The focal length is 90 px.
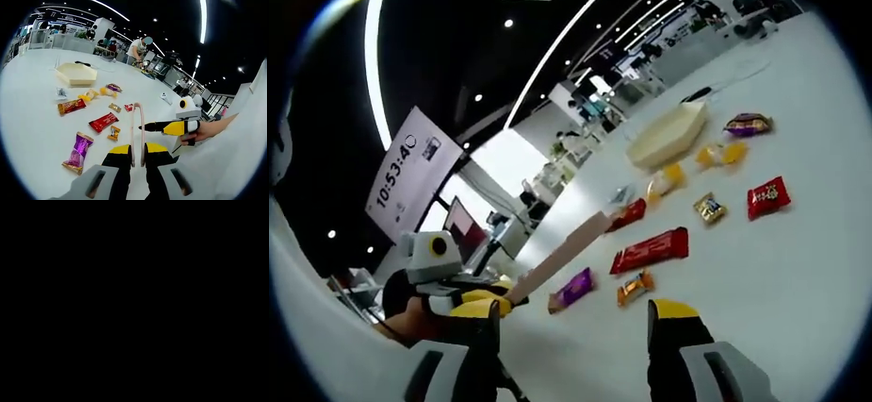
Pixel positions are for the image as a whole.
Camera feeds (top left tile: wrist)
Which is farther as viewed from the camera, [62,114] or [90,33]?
[90,33]

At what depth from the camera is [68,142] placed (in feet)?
0.423

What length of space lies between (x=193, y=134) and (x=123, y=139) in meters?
0.209

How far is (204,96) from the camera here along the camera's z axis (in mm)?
4527

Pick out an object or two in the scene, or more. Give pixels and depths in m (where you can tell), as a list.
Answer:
- small orange candy (112, 132): 0.208 m
- cream tray (77, 73): 0.347 m
- big white table (25, 120)
- brown-red bar (71, 105): 0.191 m
- little red packet (128, 107): 0.340 m
- long red bar (103, 121): 0.215 m

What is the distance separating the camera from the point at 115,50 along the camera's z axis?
3.707 meters

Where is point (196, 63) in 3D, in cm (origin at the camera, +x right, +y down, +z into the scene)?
(332.2, -211.0, 354.6)

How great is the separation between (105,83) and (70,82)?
19.8 centimetres

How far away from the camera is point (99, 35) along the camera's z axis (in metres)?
3.453

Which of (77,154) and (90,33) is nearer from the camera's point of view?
(77,154)

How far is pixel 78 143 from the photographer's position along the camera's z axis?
0.129 m

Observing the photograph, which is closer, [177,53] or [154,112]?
[154,112]

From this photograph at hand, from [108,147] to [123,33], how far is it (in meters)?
6.446

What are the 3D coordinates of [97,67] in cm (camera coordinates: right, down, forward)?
(-27.3, -25.4, 56.5)

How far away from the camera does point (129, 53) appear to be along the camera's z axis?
148.4cm

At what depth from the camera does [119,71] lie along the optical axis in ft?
2.500

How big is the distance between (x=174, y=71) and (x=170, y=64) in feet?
13.985

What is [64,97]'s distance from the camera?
195 millimetres
